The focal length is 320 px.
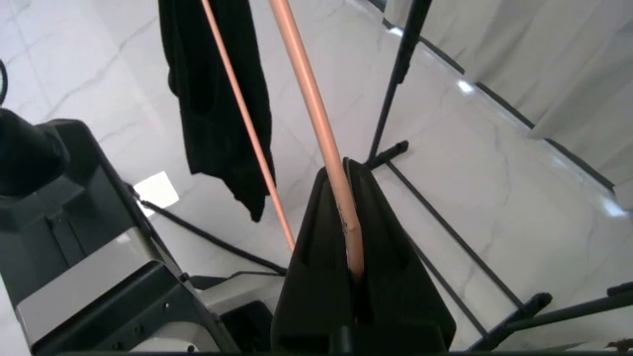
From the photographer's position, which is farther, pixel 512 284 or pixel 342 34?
pixel 342 34

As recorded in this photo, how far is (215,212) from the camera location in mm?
1186

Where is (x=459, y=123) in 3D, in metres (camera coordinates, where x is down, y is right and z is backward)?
(-0.246, 0.658, -1.437)

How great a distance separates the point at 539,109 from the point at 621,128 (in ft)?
0.930

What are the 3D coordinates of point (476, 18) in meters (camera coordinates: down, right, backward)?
(-0.705, 0.721, -1.400)

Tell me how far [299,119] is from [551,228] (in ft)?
3.578

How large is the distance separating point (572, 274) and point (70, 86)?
2187mm

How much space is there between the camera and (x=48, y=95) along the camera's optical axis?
1.418 m

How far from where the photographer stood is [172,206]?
119.2cm

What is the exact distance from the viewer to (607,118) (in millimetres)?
1194

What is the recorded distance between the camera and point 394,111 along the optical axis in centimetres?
145.9

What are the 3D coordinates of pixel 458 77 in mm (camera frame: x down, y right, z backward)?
(-495, 718, -1574)

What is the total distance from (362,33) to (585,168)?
1213 millimetres

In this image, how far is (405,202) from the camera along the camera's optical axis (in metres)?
1.236

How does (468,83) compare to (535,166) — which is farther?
(468,83)

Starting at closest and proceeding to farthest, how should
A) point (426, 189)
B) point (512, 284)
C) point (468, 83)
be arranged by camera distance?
point (512, 284), point (426, 189), point (468, 83)

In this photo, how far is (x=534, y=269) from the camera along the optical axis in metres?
1.122

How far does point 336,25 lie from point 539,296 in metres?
1.544

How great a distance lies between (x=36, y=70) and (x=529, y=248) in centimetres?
225.3

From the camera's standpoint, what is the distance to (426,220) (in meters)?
1.203

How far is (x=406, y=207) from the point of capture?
1226mm

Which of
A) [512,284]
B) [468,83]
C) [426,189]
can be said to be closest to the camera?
[512,284]

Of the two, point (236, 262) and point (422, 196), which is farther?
point (422, 196)
